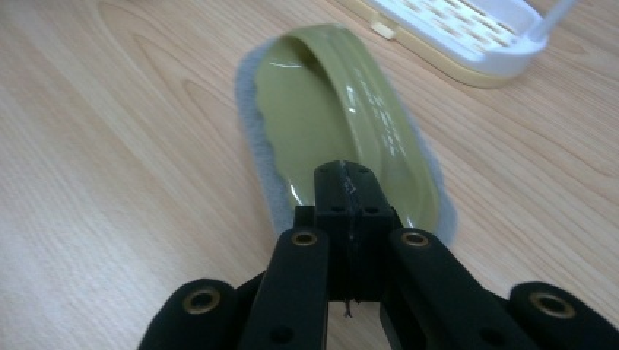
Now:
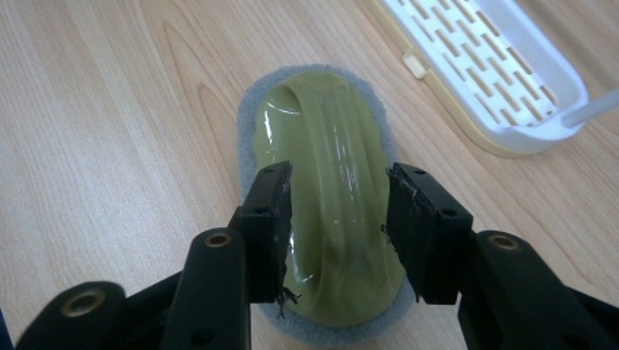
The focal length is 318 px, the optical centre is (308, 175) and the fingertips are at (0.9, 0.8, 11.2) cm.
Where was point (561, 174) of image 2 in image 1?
[542, 92]
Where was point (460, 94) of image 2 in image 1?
[434, 37]
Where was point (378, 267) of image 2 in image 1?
[419, 174]
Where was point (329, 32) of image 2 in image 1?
[297, 18]
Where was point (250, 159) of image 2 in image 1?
[256, 120]
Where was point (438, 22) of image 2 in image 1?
out of view
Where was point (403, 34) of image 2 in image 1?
[364, 3]
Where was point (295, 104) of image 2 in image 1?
[297, 56]
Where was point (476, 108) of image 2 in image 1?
[452, 46]
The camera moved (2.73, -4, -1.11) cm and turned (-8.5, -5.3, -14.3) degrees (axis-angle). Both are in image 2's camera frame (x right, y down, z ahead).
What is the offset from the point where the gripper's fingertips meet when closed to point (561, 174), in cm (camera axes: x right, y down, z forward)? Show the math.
Same point in image 1: (542, 92)
Lens distortion: small
Corrected for the turn = (542, 92) rotated by (8.5, 5.3, 14.3) degrees = (623, 104)
Disparity in y = 104 - 174 = -70 px
Pixels from centre = 104 - 175 = -71 px
Depth = (focal length × move down - pixels from centre × move ahead) / disparity = (318 × (-4) - (-71) × (-1.11)) / (-70) = (-1272 - 78.81) / (-70) = -1350.81 / (-70) = 19.3 cm
Right of the camera ≈ 15.6 cm
Down from the camera ≈ -0.1 cm
Offset = (right, down, depth) - fingertips = (15.6, -0.1, 19.3) - (0.9, 0.8, 11.2) = (14.7, -0.9, 8.1) cm
Between the fingers? no
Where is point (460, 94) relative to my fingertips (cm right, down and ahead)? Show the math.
Same point in image 1: (434, 37)
Lens distortion: small
Corrected for the turn = (434, 37) rotated by (8.5, 5.3, 14.3) degrees = (521, 14)
Disparity in y = 14 - 94 = -80 px
Pixels from centre = 14 - 175 = -161 px
Depth = (focal length × move down - pixels from centre × move ahead) / disparity = (318 × (-4) - (-161) × (-1.11)) / (-80) = (-1272 - 178.71) / (-80) = -1450.71 / (-80) = 18.1 cm
Right of the camera = (x - centre x) × depth / focal length = (460 - 308) × 18.1 / 318 = 8.7 cm
Down from the camera = (y - centre y) × depth / focal length = (94 - 175) × 18.1 / 318 = -4.6 cm
Offset = (right, down, depth) - fingertips = (8.7, -4.6, 18.1) - (0.9, 0.8, 11.2) = (7.8, -5.4, 6.9) cm
Between the fingers? no
